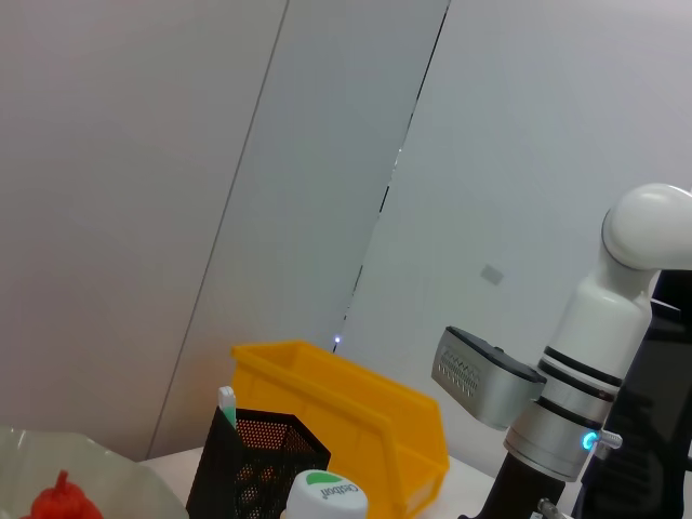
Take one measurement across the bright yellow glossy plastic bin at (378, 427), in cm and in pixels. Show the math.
Physical span ≈ 23.3 cm
Opposite edges: (266, 344), (438, 490)
Apparent span = √((438 - 266)² + (490 - 344)²) = 226 px
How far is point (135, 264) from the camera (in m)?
0.576
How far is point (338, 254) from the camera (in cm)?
93.6
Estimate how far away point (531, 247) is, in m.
0.925
